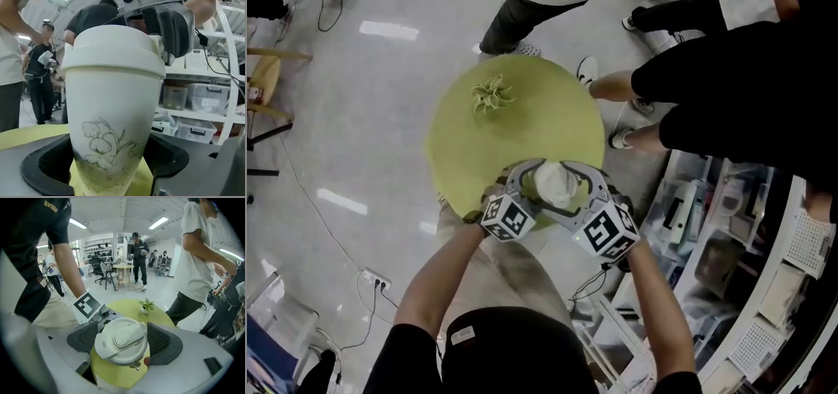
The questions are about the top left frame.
The distance from the camera to the white bottle @ 114,112 is 76 millimeters.
distance from the spot at 125,105 to the spot at 98,99 is roughly 25 millimeters
The depth of the spot at 114,52 is 63 millimeters.
From the viewpoint of this photo, the spot at 41,128 is 201 millimeters away.
The camera sees the spot at 114,132 at a depth of 80 millimeters.
